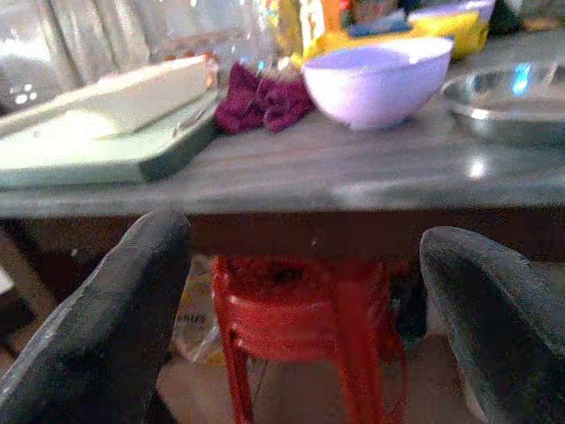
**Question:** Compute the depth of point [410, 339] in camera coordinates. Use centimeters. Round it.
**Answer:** I'd say 96 centimeters.

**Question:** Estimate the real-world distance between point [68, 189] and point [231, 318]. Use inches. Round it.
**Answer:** Just about 13 inches.

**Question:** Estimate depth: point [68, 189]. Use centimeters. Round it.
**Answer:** Point [68, 189] sits about 36 centimeters away.

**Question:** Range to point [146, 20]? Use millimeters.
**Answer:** Roughly 903 millimeters from the viewpoint.

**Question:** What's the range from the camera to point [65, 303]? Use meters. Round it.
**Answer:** Roughly 0.06 meters from the viewpoint.

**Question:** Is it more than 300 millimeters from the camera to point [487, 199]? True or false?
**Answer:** false

